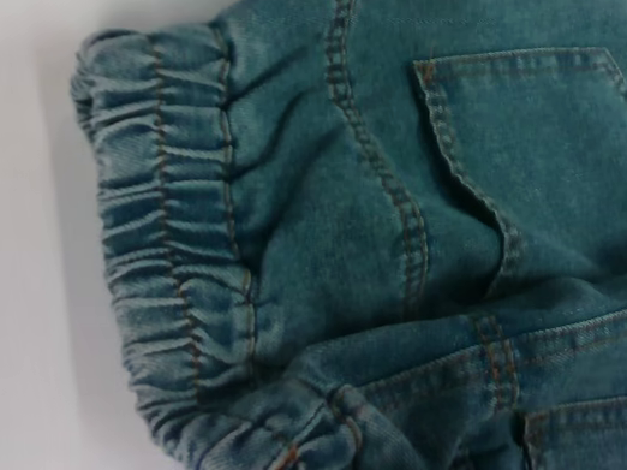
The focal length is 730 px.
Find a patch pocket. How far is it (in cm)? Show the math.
Location: (543, 132)
Edges: (539, 49), (560, 256)
Span in the image = √((560 - 539)² + (256 - 49)²) = 208 px
Physical span ≈ 8.9 cm
Depth = focal length × physical span / span in the image = 730 × 8.9 / 208 = 31.2 cm
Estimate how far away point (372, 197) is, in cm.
23.9
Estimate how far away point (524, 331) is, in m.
0.244
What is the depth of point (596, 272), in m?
0.300
